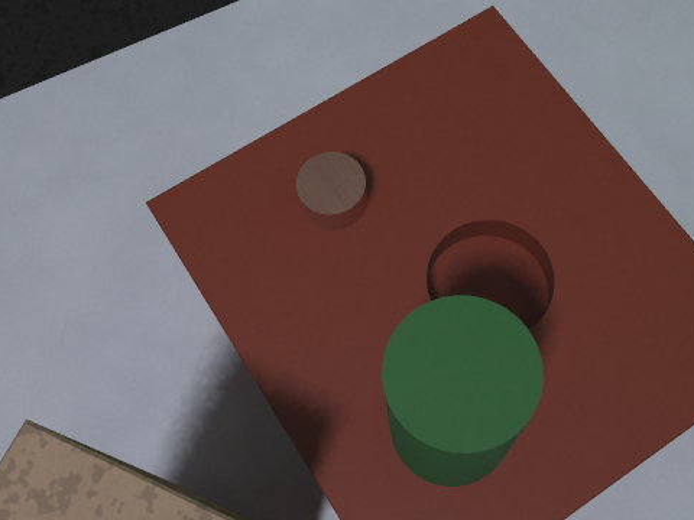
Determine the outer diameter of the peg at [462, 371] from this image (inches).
1.4
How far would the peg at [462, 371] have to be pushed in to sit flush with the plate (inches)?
2.5
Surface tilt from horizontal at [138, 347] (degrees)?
0
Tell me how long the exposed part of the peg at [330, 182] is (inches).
0.5
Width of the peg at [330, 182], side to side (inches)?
0.8
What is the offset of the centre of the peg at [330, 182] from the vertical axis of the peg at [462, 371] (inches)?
3.2
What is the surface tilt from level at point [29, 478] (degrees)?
0
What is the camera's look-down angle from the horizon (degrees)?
69
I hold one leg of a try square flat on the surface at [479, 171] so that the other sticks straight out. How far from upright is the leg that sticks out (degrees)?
0
